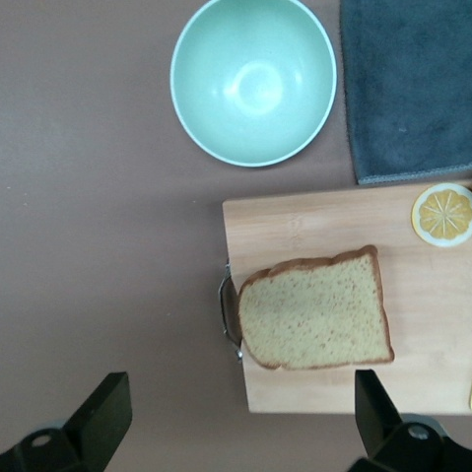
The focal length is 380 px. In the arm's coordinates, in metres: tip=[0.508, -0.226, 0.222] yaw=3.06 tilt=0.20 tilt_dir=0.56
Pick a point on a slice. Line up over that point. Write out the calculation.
Slice: pixel (315, 307)
Spot straight below the gripper: (290, 246)
Error right in the image ≈ 0.026 m
Error up in the image ≈ -0.055 m
Image right, in the arm's axes = (cos(yaw), sin(yaw)) = (cos(3.06), sin(3.06)) = (-0.997, 0.082)
Image up, in the arm's axes = (-sin(yaw), cos(yaw)) = (-0.082, -0.997)
Move = error right × image right + error up × image up = 0.026 × (-0.997, 0.082) + (-0.055) × (-0.082, -0.997) = (-0.021, 0.057) m
Target = tip + move = (0.508, -0.226) + (-0.021, 0.057) = (0.487, -0.169) m
Length of the move = √((-0.021)² + 0.057²) = 0.061 m
Lined up to begin with (within 0.02 m)? 0.061 ≥ 0.02, so no
